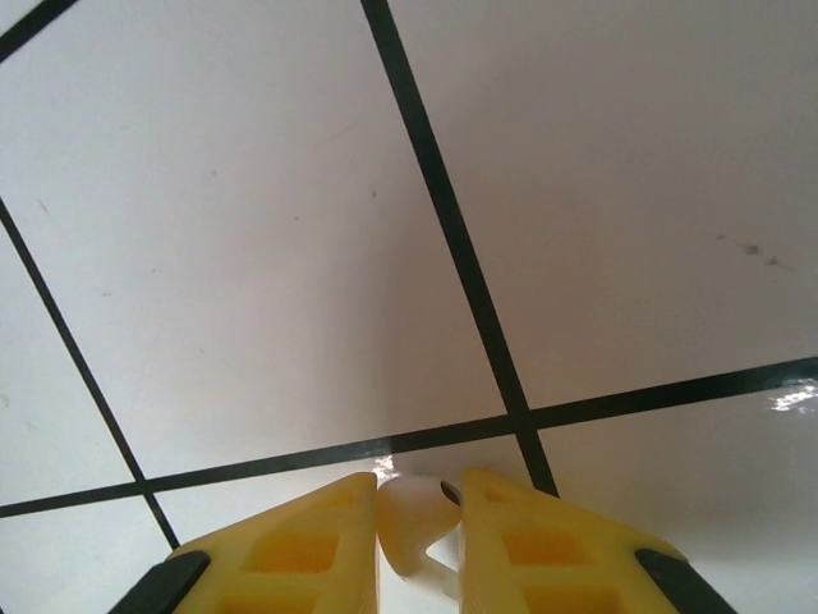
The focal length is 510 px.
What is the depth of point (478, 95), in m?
0.07
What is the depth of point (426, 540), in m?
0.09
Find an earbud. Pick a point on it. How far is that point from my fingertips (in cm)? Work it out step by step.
Where the fingertips would meet: pixel (419, 498), depth ≈ 9.3 cm
Earbud: pixel (418, 505), depth ≈ 9.4 cm
Forward = object depth - fingertip depth = 9.4 - 9.3 = 0.1 cm
Right of the fingertips ≈ 0.0 cm
Down from the fingertips ≈ 0.2 cm
Total distance = √(forward² + right² + down²) = √(0.1² + 0.0² + 0.2²) = 0.2 cm
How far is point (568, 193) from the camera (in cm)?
7.5
